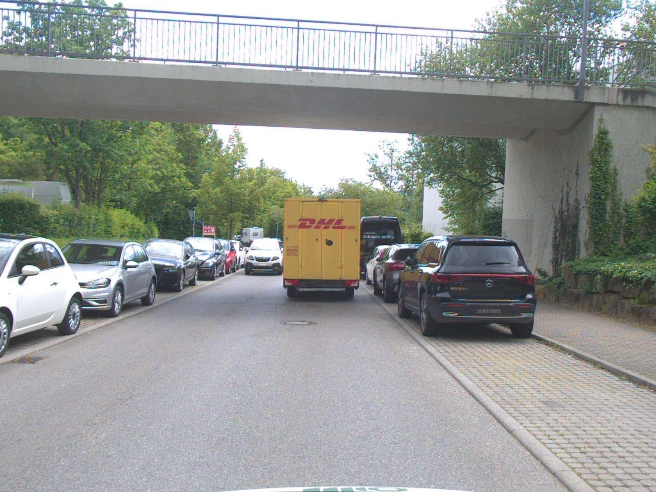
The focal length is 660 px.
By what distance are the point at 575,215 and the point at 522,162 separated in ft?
13.4

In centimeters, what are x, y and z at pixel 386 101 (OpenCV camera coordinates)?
(151, -359, 1718)

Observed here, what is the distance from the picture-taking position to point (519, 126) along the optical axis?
18.6 metres

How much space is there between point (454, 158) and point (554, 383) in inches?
782

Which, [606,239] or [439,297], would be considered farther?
[606,239]

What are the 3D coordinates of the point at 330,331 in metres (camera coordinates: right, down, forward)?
(0.04, 1.45, 11.84)

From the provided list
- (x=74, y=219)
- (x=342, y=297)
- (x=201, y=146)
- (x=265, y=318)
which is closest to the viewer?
(x=265, y=318)

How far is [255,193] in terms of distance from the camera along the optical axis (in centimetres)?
4118

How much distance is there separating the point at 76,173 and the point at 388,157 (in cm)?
5365

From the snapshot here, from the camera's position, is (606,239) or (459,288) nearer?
(459,288)

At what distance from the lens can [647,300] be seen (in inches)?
522

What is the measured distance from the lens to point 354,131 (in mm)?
21152

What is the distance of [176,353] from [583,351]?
18.5 ft

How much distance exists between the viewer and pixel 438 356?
9168 mm

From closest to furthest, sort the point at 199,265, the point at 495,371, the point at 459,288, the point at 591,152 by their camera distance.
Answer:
the point at 495,371
the point at 459,288
the point at 591,152
the point at 199,265

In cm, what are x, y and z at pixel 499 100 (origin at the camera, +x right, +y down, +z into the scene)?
(452, -364, 1745)

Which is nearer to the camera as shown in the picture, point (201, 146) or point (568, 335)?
point (568, 335)

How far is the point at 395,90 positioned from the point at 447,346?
27.5 ft

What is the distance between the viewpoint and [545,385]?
717 cm

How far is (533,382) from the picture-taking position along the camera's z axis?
24.0 ft

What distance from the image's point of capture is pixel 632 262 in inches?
565

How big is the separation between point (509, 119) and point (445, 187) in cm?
1455

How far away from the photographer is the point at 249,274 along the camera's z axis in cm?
3172
